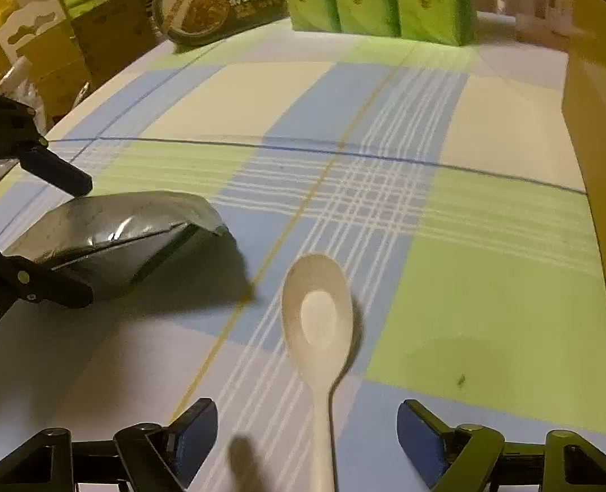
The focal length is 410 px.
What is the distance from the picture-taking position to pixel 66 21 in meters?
0.948

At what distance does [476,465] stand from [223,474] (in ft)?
0.397

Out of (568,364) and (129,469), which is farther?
(568,364)

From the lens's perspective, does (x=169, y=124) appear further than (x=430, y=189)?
Yes

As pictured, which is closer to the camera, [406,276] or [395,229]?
[406,276]

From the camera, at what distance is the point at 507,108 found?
1.088 feet

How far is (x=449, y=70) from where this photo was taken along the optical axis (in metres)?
0.398

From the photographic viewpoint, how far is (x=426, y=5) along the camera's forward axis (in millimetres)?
430

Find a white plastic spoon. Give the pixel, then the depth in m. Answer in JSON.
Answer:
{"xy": [317, 311], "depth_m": 0.201}

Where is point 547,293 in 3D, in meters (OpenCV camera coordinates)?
(0.129, 0.021, 0.196)

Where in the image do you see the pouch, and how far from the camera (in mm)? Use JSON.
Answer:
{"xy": [122, 238], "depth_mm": 191}

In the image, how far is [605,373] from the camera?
0.516 ft

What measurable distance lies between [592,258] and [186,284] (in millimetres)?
241

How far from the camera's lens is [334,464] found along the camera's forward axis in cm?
15.4

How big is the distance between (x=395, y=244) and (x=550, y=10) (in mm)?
421

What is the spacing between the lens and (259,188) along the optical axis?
0.973 ft

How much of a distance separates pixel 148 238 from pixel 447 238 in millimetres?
162

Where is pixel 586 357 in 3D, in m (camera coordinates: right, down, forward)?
(0.138, 0.049, 0.166)

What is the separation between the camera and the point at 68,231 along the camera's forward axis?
0.670 ft
